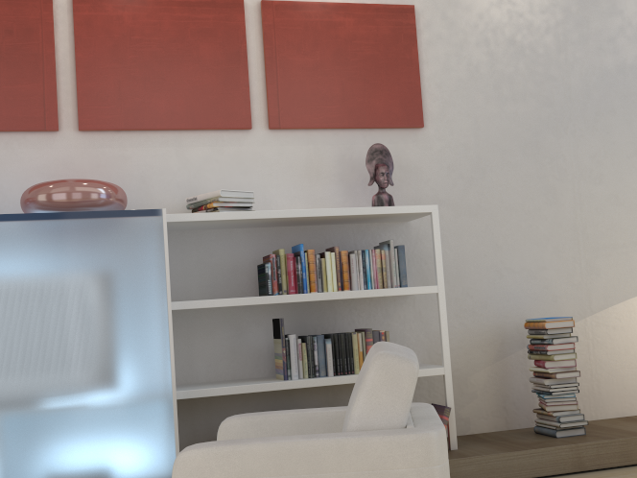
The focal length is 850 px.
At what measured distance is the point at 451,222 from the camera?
543 cm

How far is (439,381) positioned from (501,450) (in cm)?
73

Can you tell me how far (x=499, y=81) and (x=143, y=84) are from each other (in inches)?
91.2

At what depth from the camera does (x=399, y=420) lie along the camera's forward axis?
290 cm

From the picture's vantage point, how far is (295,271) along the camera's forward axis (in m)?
4.70

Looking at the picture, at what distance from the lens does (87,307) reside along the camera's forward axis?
13.5 ft

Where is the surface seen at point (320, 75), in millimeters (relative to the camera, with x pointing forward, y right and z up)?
(5248, 15, 1007)

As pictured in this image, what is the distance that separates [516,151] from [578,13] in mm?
1097

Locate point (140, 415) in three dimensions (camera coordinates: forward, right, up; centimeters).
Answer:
(413, -87, -86)

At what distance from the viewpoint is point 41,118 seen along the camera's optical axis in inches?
188

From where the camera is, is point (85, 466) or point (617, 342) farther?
point (617, 342)

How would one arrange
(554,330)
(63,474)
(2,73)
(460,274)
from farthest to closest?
(460,274) → (554,330) → (2,73) → (63,474)

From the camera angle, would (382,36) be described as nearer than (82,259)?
No

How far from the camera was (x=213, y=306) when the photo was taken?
4502mm

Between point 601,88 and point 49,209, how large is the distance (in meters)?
3.74

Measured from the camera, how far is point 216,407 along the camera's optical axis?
4.90 metres

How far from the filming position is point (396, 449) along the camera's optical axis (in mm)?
2757

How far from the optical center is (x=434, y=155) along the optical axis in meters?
5.44

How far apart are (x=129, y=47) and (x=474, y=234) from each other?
7.94 ft

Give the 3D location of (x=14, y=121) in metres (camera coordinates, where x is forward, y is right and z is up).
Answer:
(4.72, -1.69, 0.65)

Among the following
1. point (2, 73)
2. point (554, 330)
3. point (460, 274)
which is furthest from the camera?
point (460, 274)

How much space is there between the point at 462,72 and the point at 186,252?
216cm

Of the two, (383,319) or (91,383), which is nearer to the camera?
(91,383)
